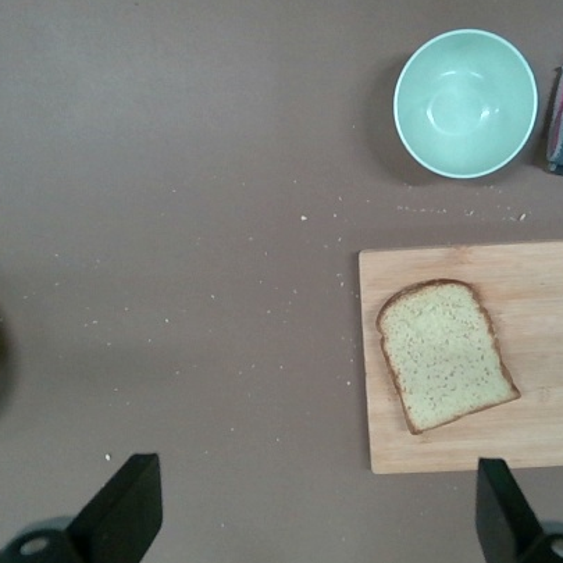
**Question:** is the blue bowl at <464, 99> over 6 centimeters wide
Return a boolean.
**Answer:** True

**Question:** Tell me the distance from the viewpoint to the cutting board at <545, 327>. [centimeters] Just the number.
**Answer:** 52.8

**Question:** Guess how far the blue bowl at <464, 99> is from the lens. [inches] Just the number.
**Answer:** 19.1

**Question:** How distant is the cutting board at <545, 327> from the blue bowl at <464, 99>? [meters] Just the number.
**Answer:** 0.232

